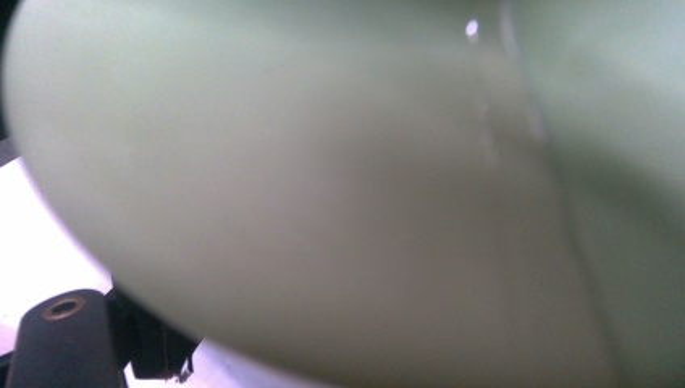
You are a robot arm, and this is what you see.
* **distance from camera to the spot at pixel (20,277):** 28 cm
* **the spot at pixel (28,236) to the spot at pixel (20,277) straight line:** 4 cm
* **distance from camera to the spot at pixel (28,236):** 30 cm
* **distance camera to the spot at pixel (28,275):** 28 cm
